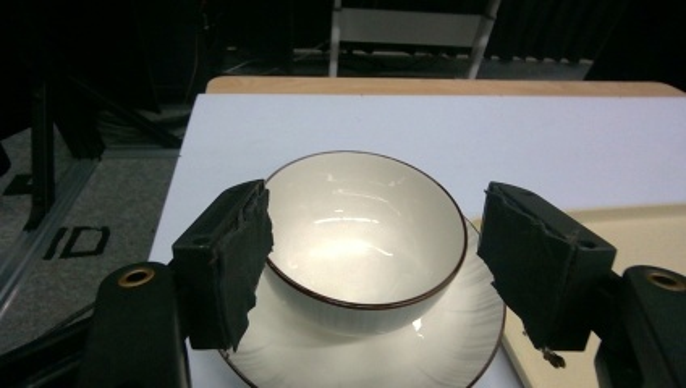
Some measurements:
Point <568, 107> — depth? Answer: 18.9 in
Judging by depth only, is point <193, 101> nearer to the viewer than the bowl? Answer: Nope
